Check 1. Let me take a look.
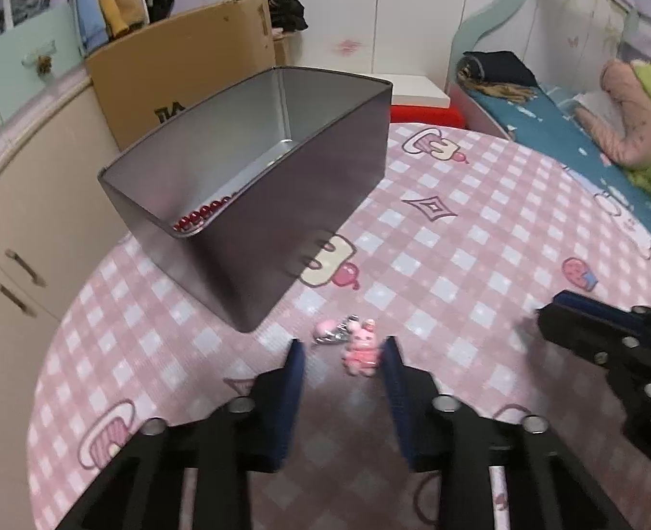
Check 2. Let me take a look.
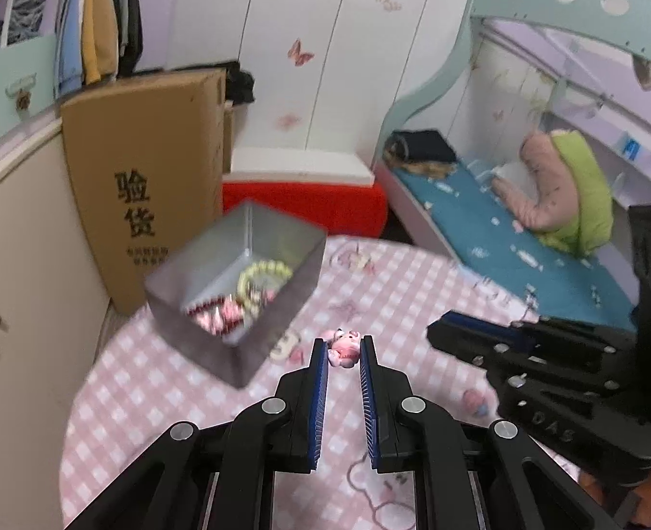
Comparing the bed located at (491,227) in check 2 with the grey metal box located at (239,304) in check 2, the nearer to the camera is the grey metal box.
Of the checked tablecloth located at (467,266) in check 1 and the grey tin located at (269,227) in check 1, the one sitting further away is the checked tablecloth.
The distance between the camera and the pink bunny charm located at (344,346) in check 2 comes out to 126 millimetres.
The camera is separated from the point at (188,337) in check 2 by 194 millimetres.
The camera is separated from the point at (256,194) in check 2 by 1177 millimetres.
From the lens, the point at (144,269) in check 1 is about 161 millimetres away.
